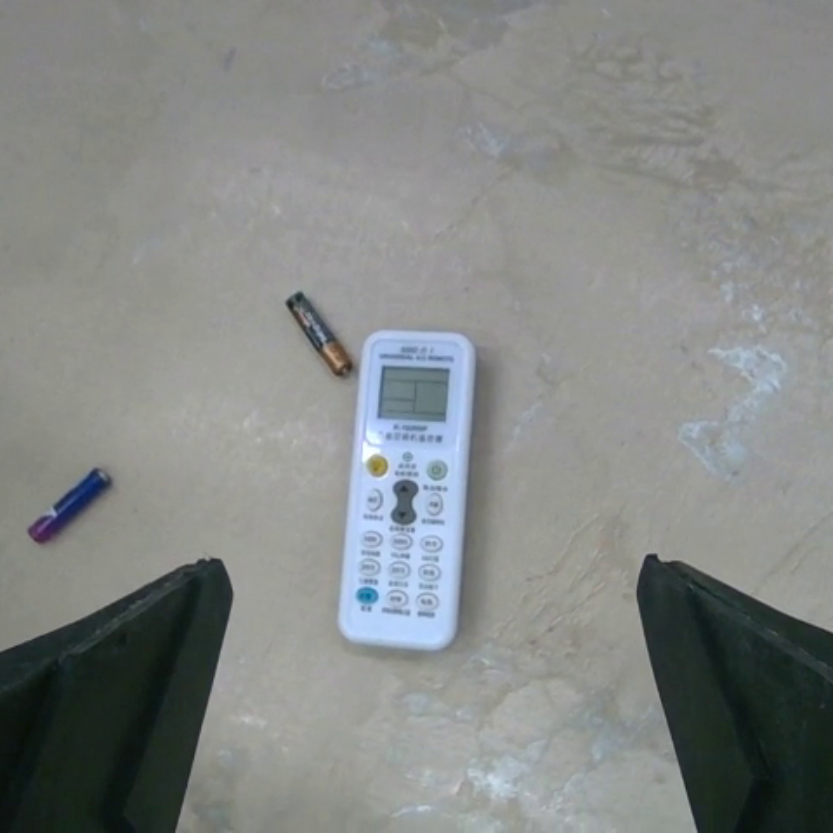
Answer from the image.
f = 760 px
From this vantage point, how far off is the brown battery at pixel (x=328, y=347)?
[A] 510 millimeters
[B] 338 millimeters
[B] 338 millimeters

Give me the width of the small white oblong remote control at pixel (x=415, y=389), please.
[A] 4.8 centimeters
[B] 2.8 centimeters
[A] 4.8 centimeters

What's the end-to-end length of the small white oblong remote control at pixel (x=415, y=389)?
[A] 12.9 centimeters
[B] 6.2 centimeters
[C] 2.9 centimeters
[A] 12.9 centimeters

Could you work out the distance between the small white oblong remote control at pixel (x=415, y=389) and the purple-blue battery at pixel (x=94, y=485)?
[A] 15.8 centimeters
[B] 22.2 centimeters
[A] 15.8 centimeters

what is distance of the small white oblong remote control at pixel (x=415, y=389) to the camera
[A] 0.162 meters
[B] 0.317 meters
[B] 0.317 meters

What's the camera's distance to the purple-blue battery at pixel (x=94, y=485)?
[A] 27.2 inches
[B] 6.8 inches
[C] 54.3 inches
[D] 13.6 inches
[D] 13.6 inches

